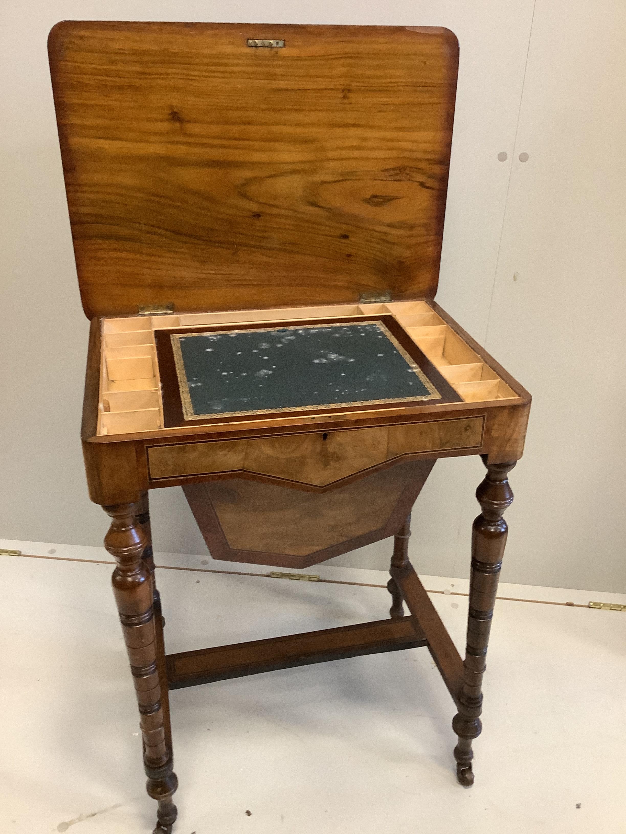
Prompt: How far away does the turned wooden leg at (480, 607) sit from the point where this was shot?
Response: About 1.50 m

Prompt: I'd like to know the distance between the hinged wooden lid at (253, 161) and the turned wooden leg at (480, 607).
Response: About 0.73 m

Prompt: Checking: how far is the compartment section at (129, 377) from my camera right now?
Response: About 1.48 m

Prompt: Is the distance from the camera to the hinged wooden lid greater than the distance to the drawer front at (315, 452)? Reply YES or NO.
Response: YES

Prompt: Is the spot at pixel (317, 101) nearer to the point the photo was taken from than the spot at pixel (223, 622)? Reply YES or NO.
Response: YES

